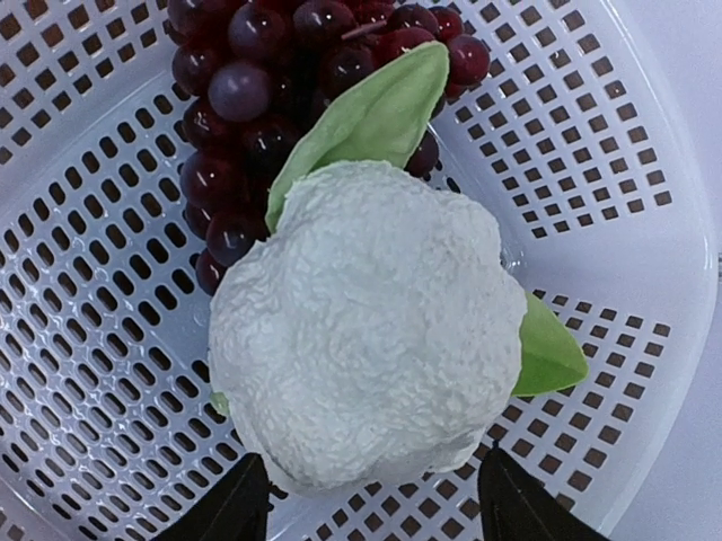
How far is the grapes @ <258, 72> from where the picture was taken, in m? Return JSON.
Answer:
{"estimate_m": 0.097}
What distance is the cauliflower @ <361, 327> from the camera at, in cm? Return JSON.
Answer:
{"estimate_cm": 8.1}
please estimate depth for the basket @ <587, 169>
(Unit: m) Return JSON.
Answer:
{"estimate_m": 0.146}
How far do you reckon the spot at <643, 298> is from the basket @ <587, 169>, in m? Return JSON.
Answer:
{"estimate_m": 0.064}
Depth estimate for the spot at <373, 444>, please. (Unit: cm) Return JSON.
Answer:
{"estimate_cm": 8.5}
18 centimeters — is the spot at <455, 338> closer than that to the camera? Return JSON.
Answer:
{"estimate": true}
